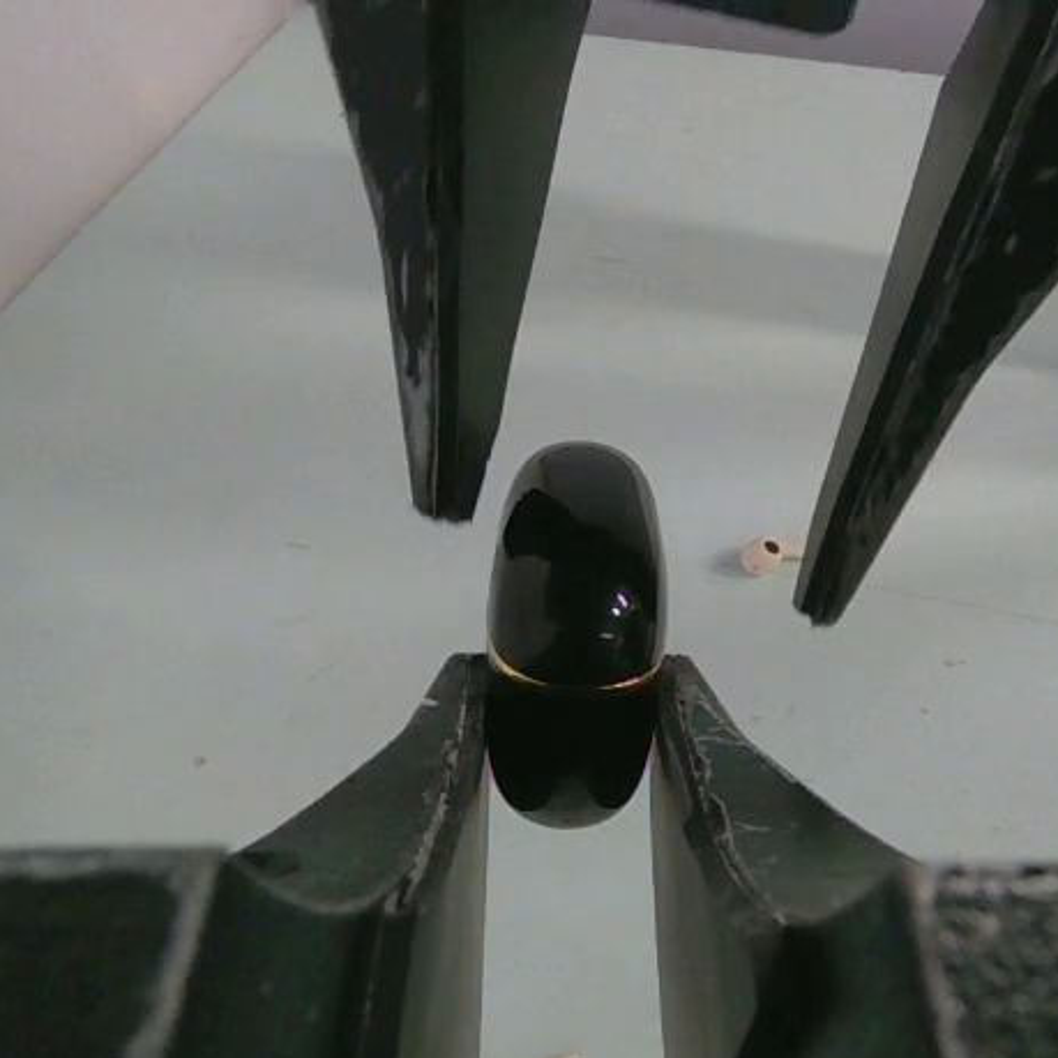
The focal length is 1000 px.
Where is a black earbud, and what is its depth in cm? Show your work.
Pixel: (577, 623)
Edges: (490, 631), (663, 638)
Apparent size = √((663 − 490)² + (638 − 631)²) = 173 px
Actual size ≈ 2.2 cm
Distance = focal length × actual size ÷ apparent size = 1000 × 2.2 ÷ 173 = 12.7 cm
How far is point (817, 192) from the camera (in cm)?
58.5
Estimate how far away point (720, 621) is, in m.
0.409
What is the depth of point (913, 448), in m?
0.109
